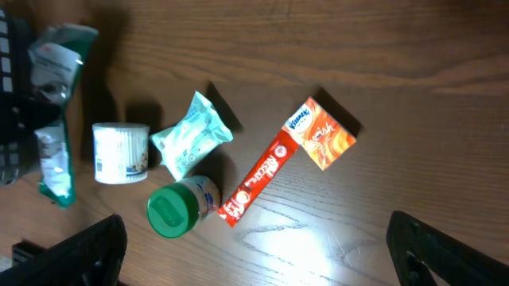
Query: Tell me the x, y and z of the green-lidded bottle as seen from the camera, in metres, with x right, y down, z forward.
Result: (-0.081, 0.072, 0.311)
